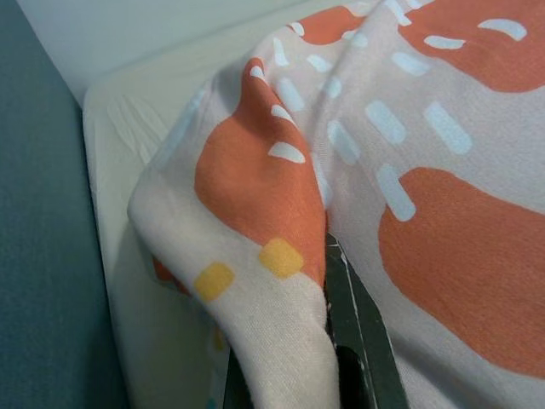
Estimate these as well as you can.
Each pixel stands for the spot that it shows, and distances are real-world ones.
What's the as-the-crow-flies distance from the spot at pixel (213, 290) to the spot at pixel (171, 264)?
~20 mm
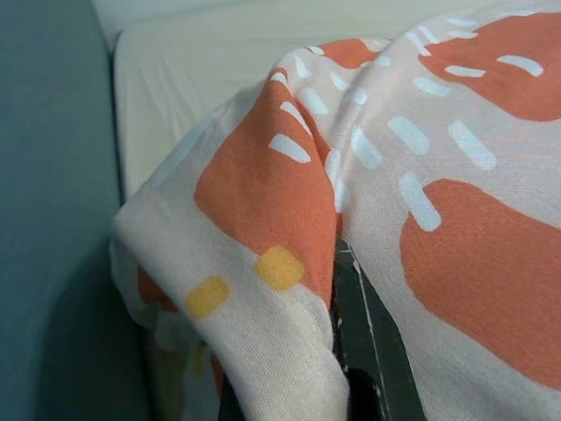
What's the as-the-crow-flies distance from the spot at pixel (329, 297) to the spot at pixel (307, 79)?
~88 mm
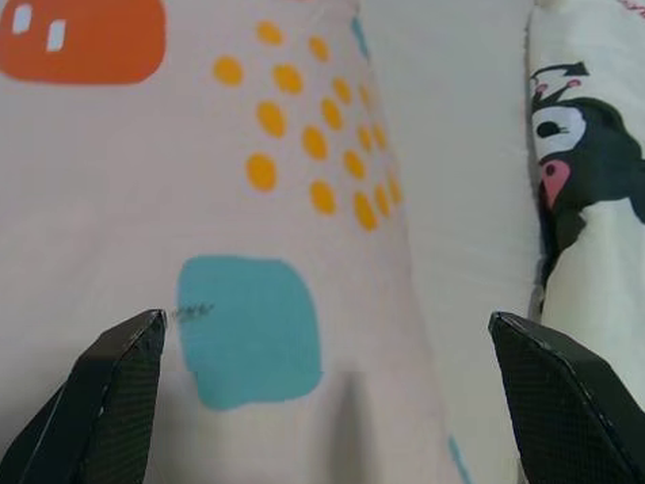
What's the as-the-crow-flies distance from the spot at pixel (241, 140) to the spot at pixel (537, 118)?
~353 mm
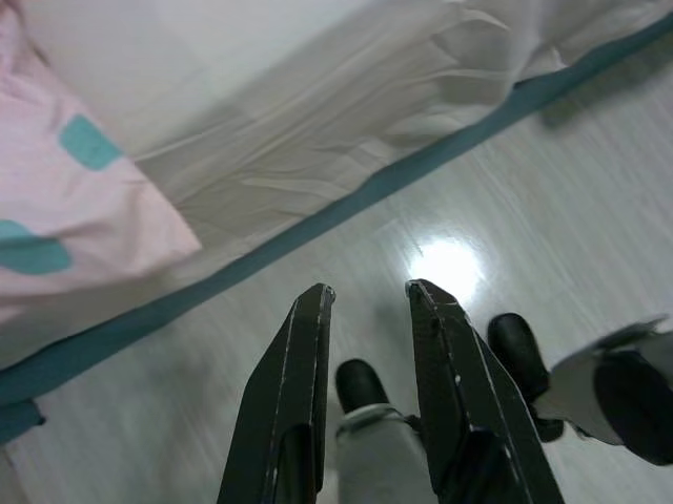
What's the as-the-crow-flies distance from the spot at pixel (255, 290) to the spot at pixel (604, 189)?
~618 mm
